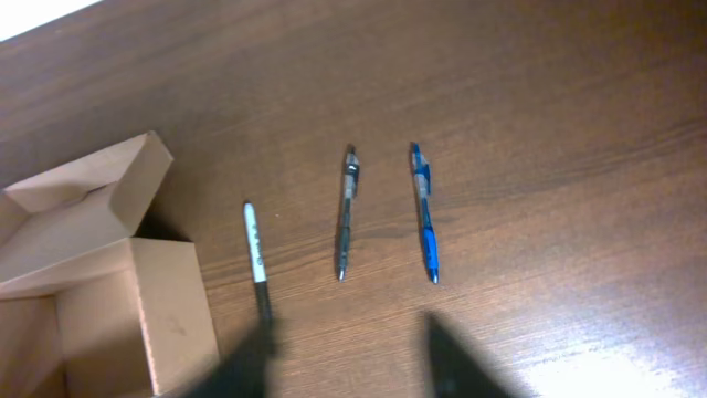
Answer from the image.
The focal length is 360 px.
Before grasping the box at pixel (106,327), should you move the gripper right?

no

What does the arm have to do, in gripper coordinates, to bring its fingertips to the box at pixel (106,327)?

left by 28.0 cm, down by 23.1 cm and forward by 23.3 cm

